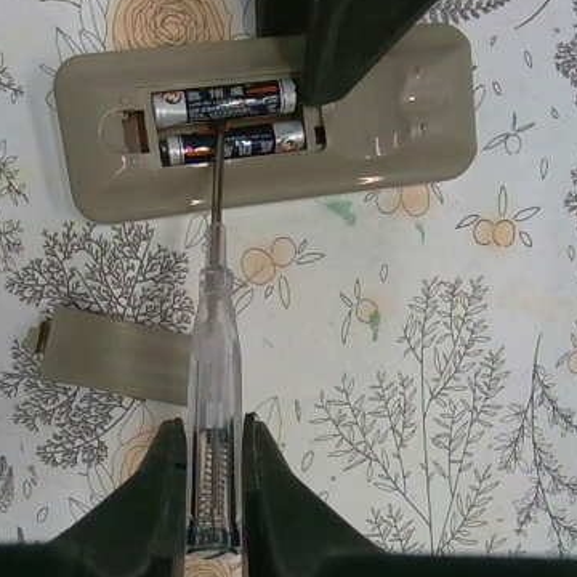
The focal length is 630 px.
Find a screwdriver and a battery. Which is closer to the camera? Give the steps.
Screwdriver: pixel (215, 363), depth ≈ 13.4 cm
Battery: pixel (262, 98), depth ≈ 18.7 cm
Comparison: 13.4 < 18.7
Closer: screwdriver
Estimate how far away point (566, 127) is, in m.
0.224
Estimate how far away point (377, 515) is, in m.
0.231
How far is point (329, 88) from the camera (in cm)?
17.9
